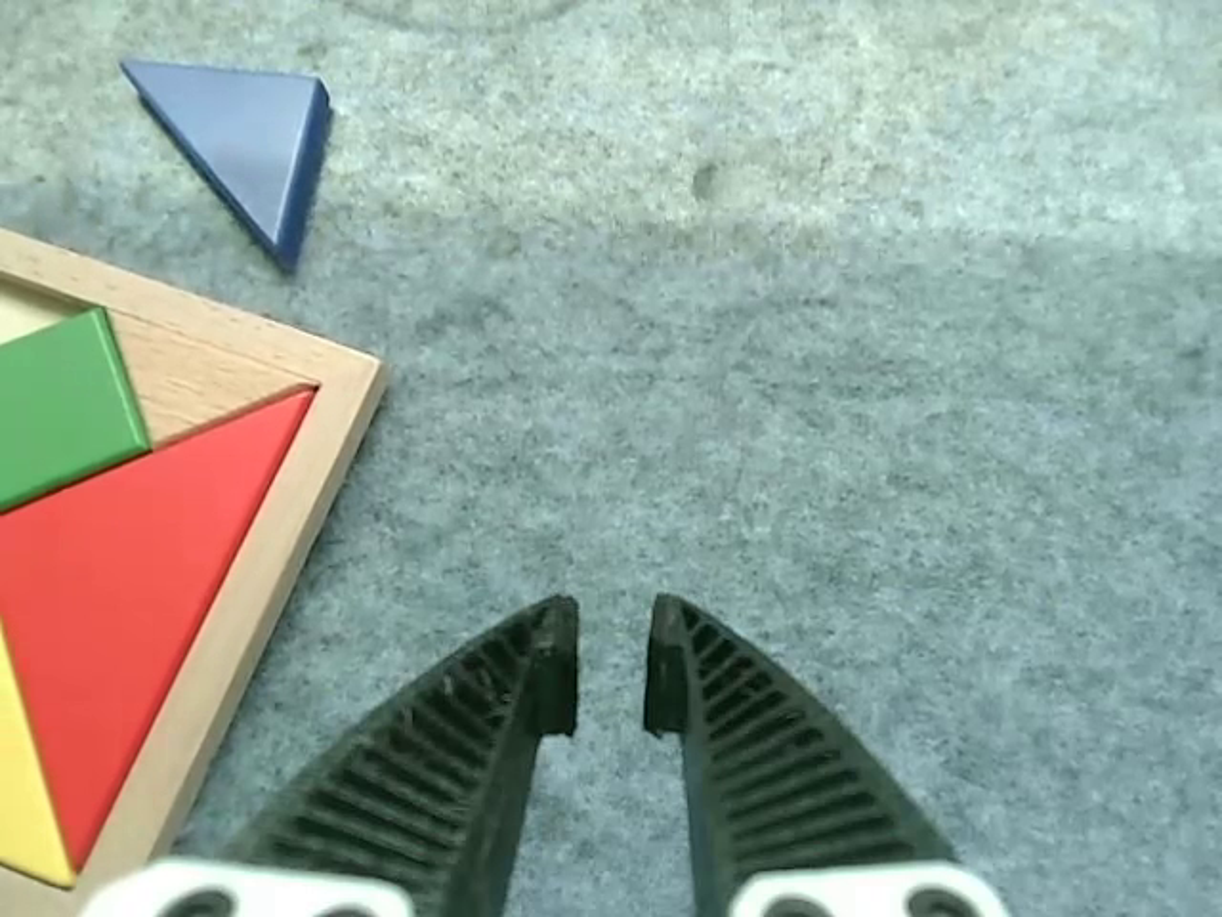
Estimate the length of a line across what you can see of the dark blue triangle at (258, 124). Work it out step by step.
True span ≈ 3.4 cm
Edge pixels: (199, 173), (315, 77)
Span in pixels = √((315 − 199)² + (173 − 77)²) = 151 px
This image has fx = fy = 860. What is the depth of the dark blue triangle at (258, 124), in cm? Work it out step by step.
Distance from the camera = focal length × true span / span in pixels = 860 × 3.4 / 151 = 19.4 cm
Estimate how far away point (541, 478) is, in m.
0.181
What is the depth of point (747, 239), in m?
0.201
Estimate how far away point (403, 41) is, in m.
0.216
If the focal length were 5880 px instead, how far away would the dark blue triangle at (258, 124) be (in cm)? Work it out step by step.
Distance from the camera = focal length × true span / span in pixels = 5880 × 3.4 / 151 = 132.4 cm
